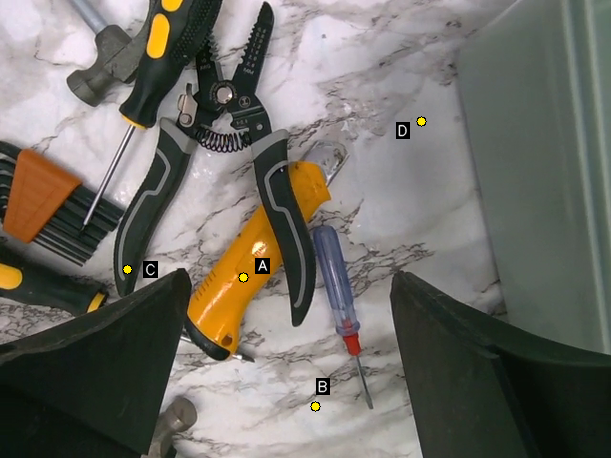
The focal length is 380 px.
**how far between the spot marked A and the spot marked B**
11.8 cm

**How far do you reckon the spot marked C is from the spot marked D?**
18.9 cm

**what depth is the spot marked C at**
21.3 cm

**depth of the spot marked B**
26.1 cm

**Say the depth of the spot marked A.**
21.0 cm

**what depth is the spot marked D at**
21.5 cm

